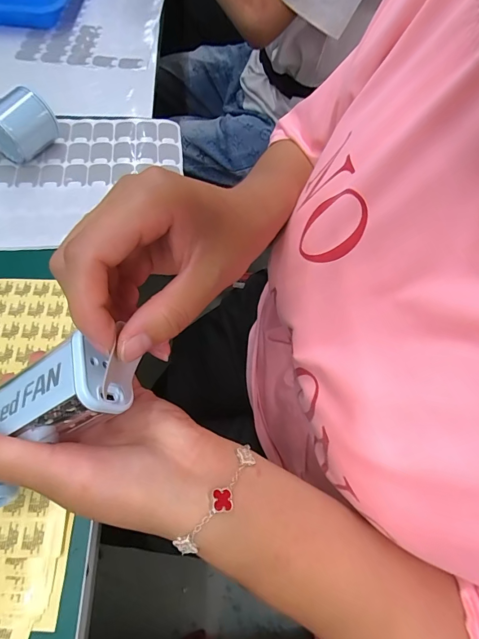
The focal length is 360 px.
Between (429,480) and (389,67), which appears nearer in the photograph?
(429,480)

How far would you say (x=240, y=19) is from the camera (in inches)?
17.05

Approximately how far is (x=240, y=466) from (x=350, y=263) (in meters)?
0.129

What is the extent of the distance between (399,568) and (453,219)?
0.591 feet

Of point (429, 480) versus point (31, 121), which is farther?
point (31, 121)

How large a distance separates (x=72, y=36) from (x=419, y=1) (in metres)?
0.523

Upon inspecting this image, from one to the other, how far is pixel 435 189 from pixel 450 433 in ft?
0.384

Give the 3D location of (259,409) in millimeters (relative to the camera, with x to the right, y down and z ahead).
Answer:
(18, 96, 384)

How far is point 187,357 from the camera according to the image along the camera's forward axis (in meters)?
0.539

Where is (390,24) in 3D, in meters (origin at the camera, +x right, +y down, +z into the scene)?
(0.085, -0.169, 0.218)

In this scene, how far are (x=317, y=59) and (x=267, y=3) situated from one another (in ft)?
0.525

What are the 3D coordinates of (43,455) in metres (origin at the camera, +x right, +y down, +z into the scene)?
(-0.086, 0.059, 0.145)

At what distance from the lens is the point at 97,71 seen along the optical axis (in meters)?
0.478

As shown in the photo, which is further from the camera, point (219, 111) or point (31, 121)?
point (219, 111)

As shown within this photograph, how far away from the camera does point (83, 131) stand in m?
0.411

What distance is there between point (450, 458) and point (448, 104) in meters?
0.162

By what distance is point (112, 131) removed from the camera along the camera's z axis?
414 millimetres

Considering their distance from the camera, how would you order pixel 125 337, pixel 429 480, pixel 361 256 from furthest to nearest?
pixel 361 256 → pixel 429 480 → pixel 125 337

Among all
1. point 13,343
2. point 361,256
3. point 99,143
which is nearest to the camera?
point 361,256

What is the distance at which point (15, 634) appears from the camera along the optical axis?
20.5 centimetres

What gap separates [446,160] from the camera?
0.187 m

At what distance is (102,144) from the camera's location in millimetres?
405

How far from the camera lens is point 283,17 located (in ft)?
1.455
